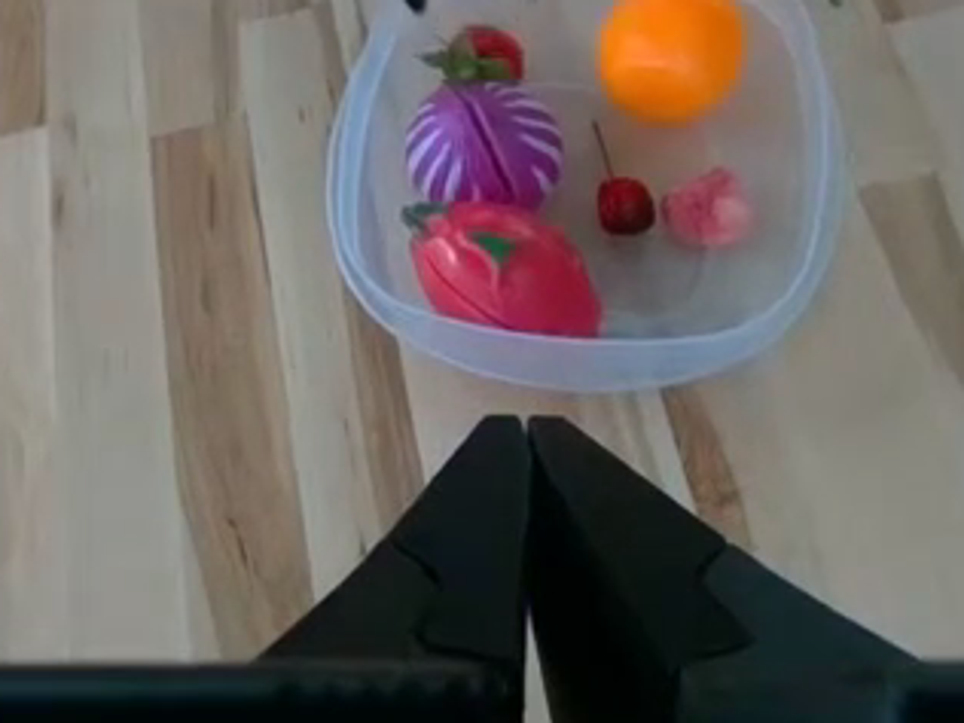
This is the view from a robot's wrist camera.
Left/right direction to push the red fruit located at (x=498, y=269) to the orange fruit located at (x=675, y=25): right.
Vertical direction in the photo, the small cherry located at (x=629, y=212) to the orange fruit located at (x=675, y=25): up.
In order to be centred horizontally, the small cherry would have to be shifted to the left.
